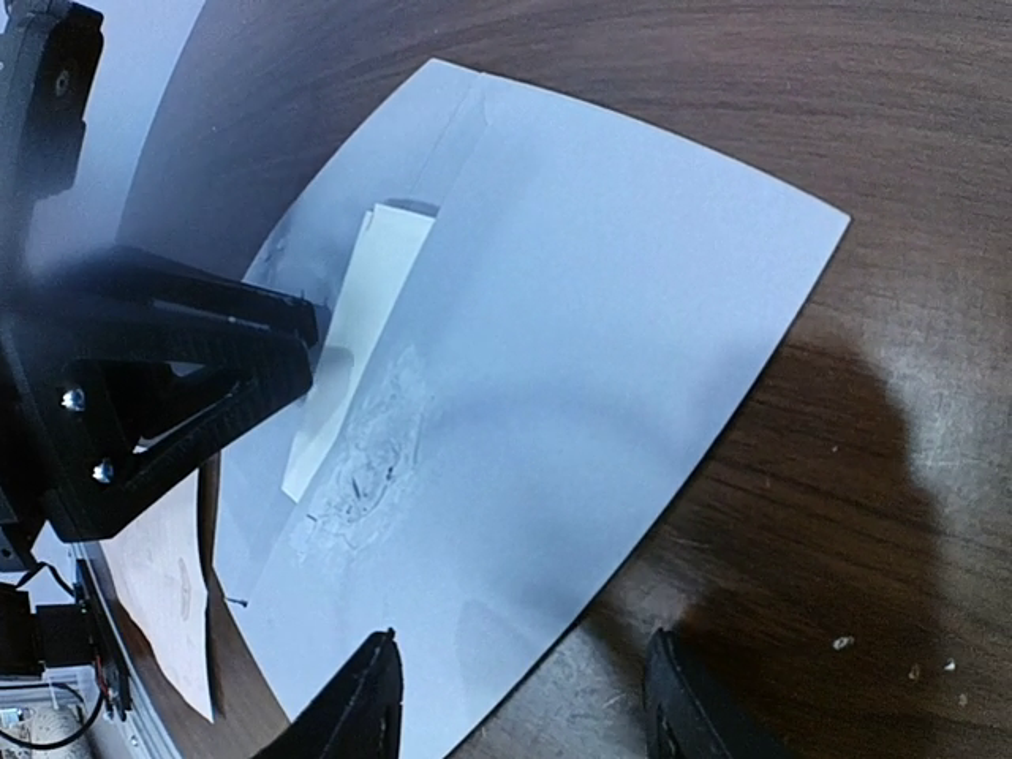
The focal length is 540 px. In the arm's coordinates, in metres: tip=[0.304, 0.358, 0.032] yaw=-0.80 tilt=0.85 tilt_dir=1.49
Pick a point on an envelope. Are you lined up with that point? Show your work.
Envelope: at (609, 280)
Spot straight below the gripper: (573, 640)
Error right in the image ≈ 0.013 m
Error up in the image ≈ 0.077 m
Image right, in the arm's axes = (cos(yaw), sin(yaw)) = (cos(-0.80), sin(-0.80)) = (0.697, -0.717)
Image up, in the arm's axes = (-sin(yaw), cos(yaw)) = (0.717, 0.697)
Move = error right × image right + error up × image up = 0.013 × (0.697, -0.717) + 0.077 × (0.717, 0.697) = (0.064, 0.044) m
Target = tip + move = (0.304, 0.358) + (0.064, 0.044) = (0.368, 0.402) m
Distance to move = √(0.064² + 0.044²) = 0.078 m
Lined up (within 0.02 m)? 0.078 ≥ 0.02, so no
